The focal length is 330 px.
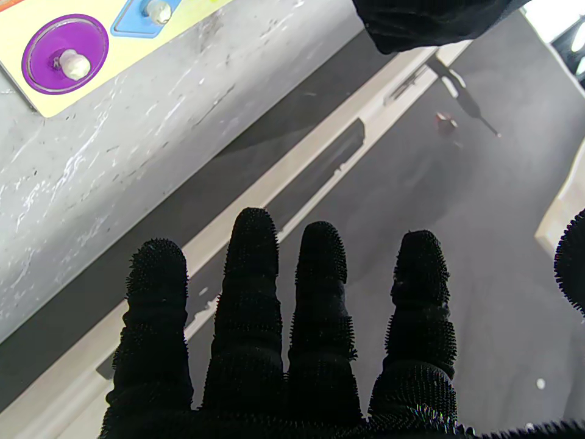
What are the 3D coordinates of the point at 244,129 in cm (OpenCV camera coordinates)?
(-7.9, -14.9, 56.3)

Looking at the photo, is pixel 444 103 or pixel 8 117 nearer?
pixel 8 117

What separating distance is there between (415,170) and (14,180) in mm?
629

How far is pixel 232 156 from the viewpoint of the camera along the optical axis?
1.832ft

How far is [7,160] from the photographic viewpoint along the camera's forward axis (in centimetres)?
21.4

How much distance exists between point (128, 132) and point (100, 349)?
11.77 inches

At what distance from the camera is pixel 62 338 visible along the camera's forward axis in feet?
1.413

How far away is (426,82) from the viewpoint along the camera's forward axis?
73.5 centimetres

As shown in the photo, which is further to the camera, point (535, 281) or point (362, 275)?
point (535, 281)

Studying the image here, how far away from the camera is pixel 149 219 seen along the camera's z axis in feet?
1.627

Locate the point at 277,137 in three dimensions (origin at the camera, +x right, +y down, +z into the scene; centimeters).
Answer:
(-2.5, -14.4, 59.3)

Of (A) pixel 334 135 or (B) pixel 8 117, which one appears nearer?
(B) pixel 8 117

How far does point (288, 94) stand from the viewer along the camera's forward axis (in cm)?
61.5

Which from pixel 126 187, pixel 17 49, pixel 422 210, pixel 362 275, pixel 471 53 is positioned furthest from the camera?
pixel 471 53

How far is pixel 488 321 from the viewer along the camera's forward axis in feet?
2.148

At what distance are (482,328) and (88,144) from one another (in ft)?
2.356

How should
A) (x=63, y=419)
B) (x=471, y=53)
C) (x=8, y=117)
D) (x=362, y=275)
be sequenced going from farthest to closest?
1. (x=471, y=53)
2. (x=362, y=275)
3. (x=63, y=419)
4. (x=8, y=117)

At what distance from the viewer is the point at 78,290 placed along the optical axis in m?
0.447

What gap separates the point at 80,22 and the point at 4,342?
1.351 ft

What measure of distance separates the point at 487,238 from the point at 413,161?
0.779 ft

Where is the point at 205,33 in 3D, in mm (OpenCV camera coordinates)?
(-71, -154, 281)

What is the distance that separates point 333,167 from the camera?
0.616 meters

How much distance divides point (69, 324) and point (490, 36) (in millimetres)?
1087
